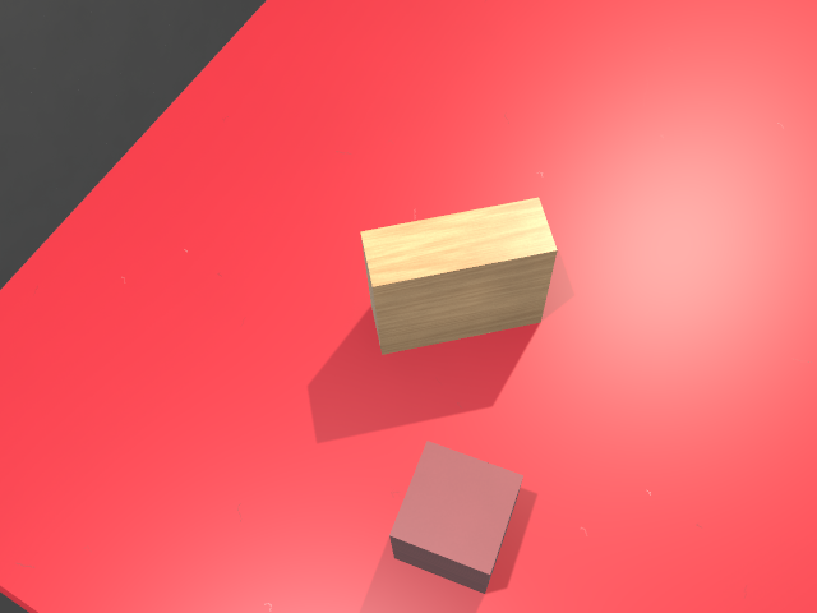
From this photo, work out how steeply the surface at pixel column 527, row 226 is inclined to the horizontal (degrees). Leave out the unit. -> 0
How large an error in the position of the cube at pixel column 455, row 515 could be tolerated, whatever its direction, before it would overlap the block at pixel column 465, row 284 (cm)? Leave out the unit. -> 5.6
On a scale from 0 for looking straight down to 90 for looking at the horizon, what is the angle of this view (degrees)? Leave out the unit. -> 29
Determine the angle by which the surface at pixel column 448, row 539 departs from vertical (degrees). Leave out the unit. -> 90
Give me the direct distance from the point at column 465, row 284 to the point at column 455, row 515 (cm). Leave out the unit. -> 8.9
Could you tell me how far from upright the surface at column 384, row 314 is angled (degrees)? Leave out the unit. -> 0
